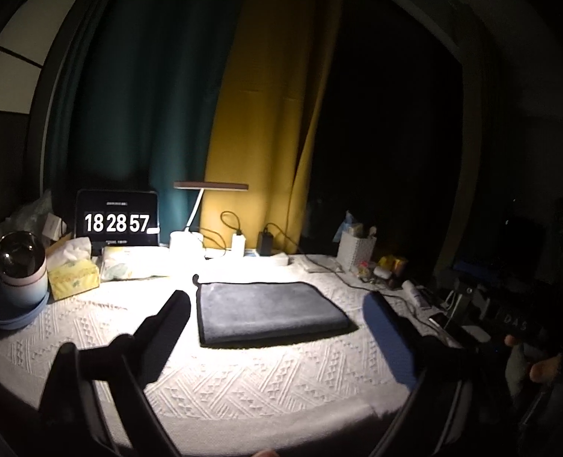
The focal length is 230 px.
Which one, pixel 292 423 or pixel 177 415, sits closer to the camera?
pixel 177 415

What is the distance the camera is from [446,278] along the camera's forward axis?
16.7 cm

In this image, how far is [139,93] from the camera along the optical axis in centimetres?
47.2

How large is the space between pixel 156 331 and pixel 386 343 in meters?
0.095

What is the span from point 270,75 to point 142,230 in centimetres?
55.1

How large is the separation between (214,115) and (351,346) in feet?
2.152

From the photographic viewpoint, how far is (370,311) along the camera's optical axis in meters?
0.102

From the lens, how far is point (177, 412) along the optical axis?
0.190 meters

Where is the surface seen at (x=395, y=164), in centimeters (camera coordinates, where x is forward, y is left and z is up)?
(87.5, -49.5, 28.1)

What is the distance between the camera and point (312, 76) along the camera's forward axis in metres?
0.560

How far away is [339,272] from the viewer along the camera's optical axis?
71.5 centimetres

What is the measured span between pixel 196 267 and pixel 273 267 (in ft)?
0.758

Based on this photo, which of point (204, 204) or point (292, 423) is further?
point (204, 204)

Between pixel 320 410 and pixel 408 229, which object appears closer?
pixel 320 410

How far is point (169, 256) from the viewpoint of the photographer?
20.58 inches

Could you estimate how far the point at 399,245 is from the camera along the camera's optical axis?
1.014 metres

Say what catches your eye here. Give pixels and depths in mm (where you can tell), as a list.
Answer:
- white knitted table cover [239,377]: 279 mm
- clock screen [117,222]: 490 mm
- grey towel [267,311]: 444 mm
- cup [21,274]
- tissue box [73,279]
- lit desk lamp [211,186]: 421 mm

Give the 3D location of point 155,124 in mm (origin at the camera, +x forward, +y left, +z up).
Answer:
(515, 348, 293)
